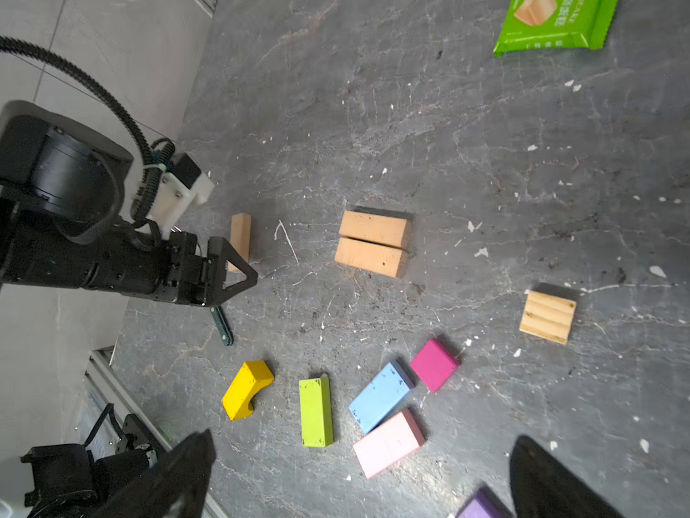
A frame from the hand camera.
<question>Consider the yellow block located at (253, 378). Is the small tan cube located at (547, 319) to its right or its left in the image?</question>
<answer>right</answer>
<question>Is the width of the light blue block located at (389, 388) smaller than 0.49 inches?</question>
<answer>no</answer>
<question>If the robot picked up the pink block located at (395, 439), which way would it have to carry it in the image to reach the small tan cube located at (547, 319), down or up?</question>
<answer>up</answer>
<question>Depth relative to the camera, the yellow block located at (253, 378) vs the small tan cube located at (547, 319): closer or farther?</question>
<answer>farther</answer>
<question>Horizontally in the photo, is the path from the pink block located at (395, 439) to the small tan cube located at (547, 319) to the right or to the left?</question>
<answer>right</answer>
